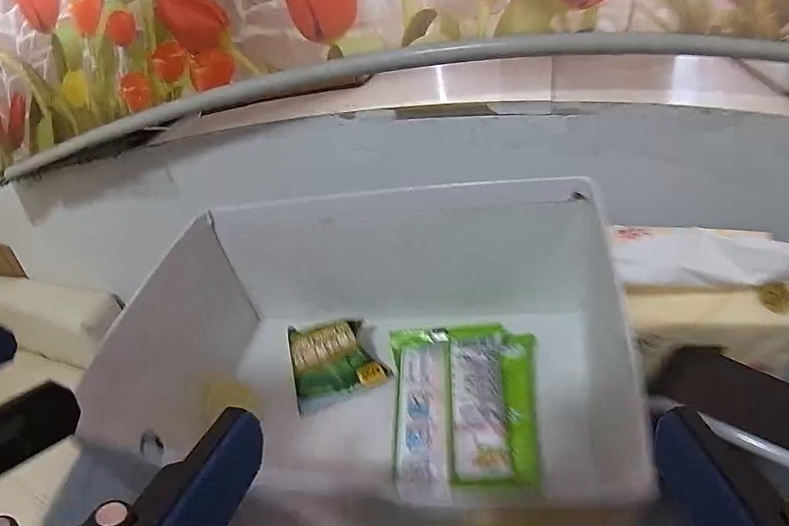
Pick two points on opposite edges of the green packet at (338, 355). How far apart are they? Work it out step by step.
True size ≈ 5.6 cm
Opposite edges: (333, 321), (345, 396)
Size in pixels = √((345 - 333)² + (396 - 321)²) = 76 px
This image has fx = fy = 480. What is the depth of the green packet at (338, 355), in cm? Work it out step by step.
Distance = focal length × true size / size in pixels = 480 × 5.6 / 76 = 35.4 cm
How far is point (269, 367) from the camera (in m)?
0.36
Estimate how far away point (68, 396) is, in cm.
10.6
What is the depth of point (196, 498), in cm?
7.3
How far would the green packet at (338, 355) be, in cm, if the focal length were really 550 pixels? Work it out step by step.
Distance = focal length × true size / size in pixels = 550 × 5.6 / 76 = 40.5 cm
